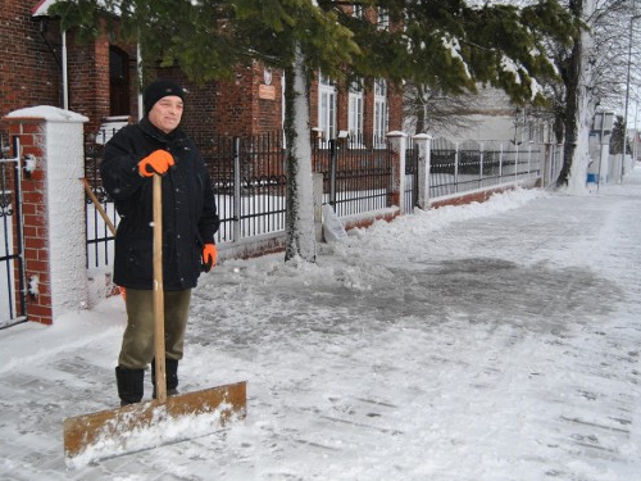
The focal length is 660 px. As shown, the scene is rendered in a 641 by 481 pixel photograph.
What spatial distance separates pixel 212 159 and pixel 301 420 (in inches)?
190

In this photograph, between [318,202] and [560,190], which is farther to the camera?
[560,190]

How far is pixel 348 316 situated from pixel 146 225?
297cm

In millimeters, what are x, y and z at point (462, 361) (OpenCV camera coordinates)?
(1041, 887, 4888)

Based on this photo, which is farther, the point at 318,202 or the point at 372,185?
the point at 372,185

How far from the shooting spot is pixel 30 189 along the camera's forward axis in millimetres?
5233

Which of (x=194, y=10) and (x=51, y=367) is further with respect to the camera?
(x=194, y=10)

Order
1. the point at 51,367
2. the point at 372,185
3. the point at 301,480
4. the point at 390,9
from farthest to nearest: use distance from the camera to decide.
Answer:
the point at 372,185, the point at 390,9, the point at 51,367, the point at 301,480

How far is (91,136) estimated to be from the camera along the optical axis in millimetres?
13014

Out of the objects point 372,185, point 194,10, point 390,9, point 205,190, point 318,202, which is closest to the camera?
point 205,190

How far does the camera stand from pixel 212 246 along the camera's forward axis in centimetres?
376

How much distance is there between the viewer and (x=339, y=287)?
7160 mm

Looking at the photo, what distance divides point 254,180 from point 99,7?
2883mm

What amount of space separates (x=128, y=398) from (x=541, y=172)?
2526 centimetres

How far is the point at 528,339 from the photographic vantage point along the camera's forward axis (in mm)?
5513

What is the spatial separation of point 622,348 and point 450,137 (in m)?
38.3

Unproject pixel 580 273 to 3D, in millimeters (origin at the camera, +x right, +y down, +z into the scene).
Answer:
(3258, 418, 8408)

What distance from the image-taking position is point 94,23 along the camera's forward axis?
6.67 metres

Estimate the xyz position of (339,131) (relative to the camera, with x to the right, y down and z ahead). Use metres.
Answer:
(0.52, -3.11, 18.75)

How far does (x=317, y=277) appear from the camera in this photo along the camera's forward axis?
24.5ft

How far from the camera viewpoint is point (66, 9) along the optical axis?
21.0 feet

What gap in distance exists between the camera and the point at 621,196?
22.3 m

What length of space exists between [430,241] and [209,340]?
6.18m
